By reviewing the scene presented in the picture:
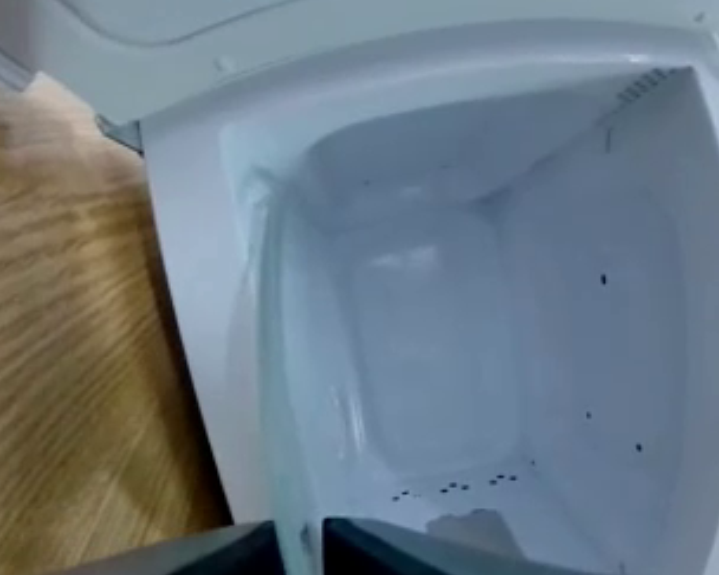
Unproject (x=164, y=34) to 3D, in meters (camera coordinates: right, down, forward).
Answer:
(-0.042, -0.061, 0.069)

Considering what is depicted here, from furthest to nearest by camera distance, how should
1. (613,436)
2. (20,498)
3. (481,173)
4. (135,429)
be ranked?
(481,173)
(613,436)
(135,429)
(20,498)

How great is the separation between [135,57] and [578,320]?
29.3cm

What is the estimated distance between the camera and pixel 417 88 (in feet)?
0.36

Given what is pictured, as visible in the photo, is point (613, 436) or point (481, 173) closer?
point (613, 436)

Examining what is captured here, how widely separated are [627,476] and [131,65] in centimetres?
32.1

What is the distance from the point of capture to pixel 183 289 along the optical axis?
0.10 metres

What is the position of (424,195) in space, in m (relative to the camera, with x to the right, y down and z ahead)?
(0.058, -0.082, 0.320)

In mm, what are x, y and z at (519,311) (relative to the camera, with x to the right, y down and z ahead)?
(153, 19, 336)

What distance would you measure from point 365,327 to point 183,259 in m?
0.28

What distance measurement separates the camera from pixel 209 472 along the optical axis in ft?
0.42

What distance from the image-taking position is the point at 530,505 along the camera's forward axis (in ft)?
0.90

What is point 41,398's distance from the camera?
0.207 ft

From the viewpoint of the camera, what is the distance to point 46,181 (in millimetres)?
81

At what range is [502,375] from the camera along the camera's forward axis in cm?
35.3

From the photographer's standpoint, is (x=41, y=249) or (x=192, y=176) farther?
(x=192, y=176)

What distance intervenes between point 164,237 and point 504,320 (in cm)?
32.7

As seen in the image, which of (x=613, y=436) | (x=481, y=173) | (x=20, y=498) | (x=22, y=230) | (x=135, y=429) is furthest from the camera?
(x=481, y=173)

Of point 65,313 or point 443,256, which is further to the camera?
point 443,256

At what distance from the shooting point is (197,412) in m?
0.13

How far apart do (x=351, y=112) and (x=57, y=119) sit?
0.311 ft

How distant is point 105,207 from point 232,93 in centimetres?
5.9

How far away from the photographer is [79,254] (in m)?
0.09
